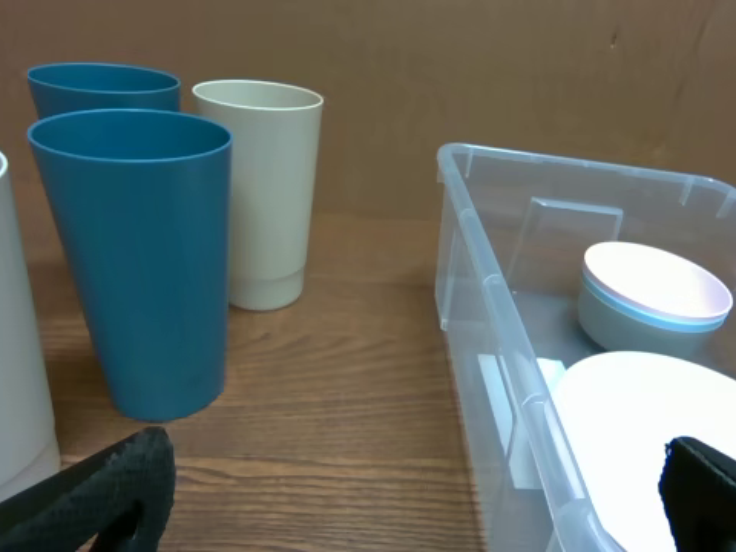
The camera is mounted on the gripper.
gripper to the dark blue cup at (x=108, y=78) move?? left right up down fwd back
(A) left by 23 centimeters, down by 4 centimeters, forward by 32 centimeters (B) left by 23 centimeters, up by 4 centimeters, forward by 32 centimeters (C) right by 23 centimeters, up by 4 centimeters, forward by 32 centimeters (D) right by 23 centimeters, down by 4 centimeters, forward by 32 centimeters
(B)
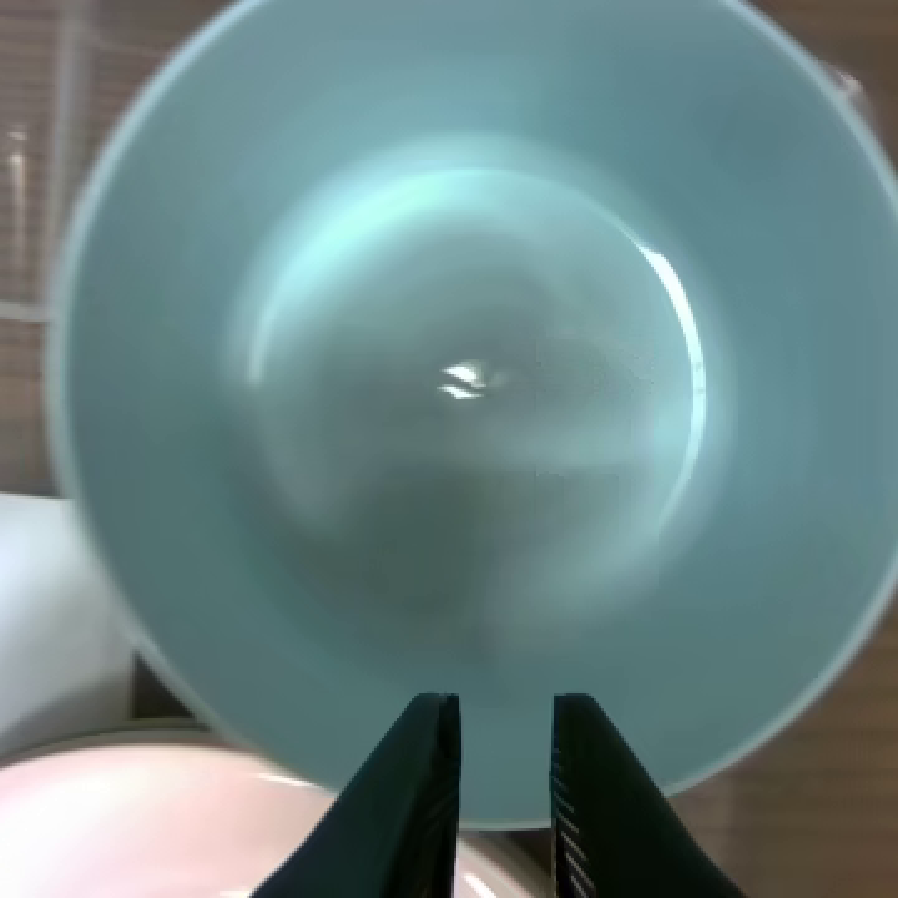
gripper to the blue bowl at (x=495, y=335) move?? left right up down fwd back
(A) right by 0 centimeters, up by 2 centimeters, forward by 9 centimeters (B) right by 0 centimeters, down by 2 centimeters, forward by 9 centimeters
(A)
